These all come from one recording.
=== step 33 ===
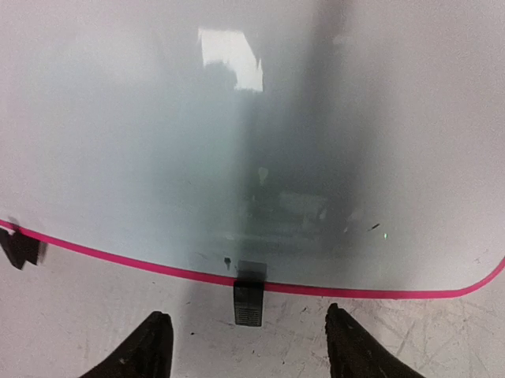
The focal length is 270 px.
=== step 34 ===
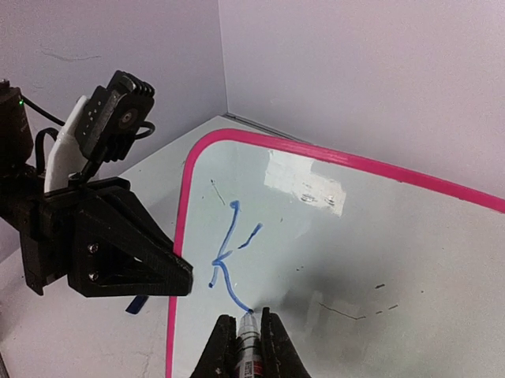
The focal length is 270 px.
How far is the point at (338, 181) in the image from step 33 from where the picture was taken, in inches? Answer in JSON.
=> {"result_in": 3.9}
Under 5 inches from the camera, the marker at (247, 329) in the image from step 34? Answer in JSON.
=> {"result": true}
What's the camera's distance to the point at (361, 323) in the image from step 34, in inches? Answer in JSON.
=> {"result_in": 4.7}
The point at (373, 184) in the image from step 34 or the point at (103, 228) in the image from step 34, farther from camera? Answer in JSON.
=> {"result": "point at (103, 228) in the image from step 34"}
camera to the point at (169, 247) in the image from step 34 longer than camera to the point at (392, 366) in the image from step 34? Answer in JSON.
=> {"result": true}
